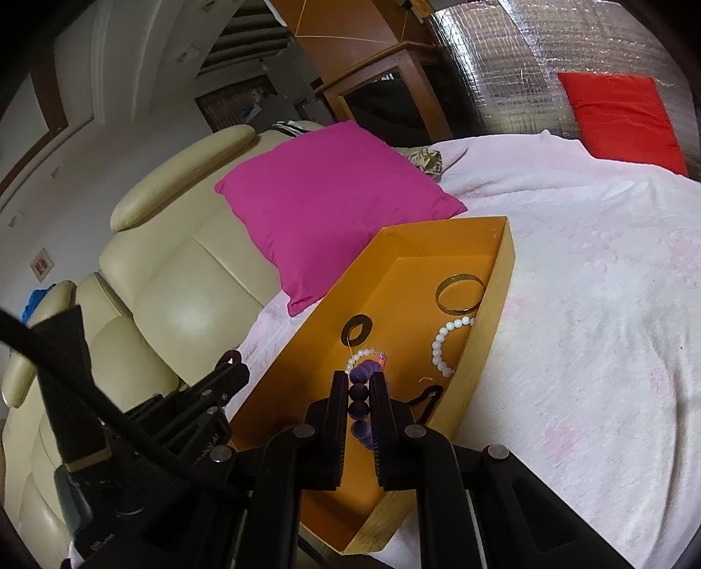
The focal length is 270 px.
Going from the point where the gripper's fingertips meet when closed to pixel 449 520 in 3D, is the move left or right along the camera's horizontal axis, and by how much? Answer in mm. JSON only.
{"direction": "right", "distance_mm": 20}

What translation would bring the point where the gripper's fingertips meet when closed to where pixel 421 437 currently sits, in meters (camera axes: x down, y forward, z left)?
(0.003, -0.055, -0.019)

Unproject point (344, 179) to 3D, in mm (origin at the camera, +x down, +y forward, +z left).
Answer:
(-238, 454, 19)

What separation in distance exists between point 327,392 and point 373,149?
0.48m

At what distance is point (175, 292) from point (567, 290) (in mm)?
647

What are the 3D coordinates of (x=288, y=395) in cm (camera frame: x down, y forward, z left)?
(10.7, 31.0, 8.0)

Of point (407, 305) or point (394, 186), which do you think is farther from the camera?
point (394, 186)

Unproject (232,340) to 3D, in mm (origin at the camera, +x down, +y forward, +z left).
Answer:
(62, 477, 235)

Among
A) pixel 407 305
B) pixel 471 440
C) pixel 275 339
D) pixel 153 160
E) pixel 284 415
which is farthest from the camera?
pixel 153 160

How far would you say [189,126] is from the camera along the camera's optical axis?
9.382 ft

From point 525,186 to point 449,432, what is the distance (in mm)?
515

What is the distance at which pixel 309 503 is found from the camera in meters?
0.20

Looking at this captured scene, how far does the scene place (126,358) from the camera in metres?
0.48

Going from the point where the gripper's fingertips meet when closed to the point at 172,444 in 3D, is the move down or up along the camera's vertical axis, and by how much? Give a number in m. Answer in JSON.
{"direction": "down", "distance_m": 0.033}

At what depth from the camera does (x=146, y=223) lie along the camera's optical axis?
507mm

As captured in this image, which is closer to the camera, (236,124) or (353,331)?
(353,331)

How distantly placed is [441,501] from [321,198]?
467mm

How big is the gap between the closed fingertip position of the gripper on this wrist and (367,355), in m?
0.18

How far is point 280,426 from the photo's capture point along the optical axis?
29.2 cm

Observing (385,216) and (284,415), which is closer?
(284,415)

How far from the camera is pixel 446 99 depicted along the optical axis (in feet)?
2.31

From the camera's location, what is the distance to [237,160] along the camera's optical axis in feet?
2.12

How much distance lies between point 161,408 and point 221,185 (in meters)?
0.54

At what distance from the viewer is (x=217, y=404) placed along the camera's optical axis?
14.8cm

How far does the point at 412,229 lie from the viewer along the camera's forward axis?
1.217ft

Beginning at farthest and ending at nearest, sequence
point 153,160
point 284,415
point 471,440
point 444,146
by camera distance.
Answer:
point 153,160, point 444,146, point 284,415, point 471,440

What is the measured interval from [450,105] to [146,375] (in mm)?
1260
